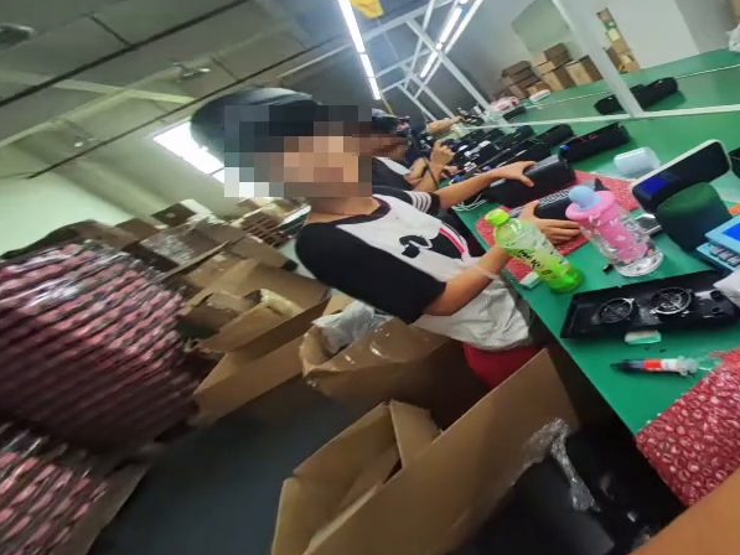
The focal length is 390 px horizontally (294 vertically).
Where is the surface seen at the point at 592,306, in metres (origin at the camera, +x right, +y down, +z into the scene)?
(0.284, 0.065, 0.498)

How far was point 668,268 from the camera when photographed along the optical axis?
1.506 feet

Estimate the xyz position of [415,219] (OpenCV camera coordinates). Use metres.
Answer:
(0.081, -0.158, 0.877)

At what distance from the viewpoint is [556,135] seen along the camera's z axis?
4.754ft

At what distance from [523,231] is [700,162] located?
342 millimetres

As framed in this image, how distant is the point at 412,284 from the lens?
76.7 centimetres

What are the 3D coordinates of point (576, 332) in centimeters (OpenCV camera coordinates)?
(25.5, 10.9, 49.6)

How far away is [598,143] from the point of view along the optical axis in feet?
3.440

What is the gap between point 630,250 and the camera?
17.81 inches

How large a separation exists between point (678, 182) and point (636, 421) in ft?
1.468

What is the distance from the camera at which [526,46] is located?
590.8 cm

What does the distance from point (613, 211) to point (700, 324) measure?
0.711ft

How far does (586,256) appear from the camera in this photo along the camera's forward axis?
0.622 meters

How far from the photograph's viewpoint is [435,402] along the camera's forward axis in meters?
1.402

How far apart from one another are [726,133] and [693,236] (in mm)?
801

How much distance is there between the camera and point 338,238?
0.779m
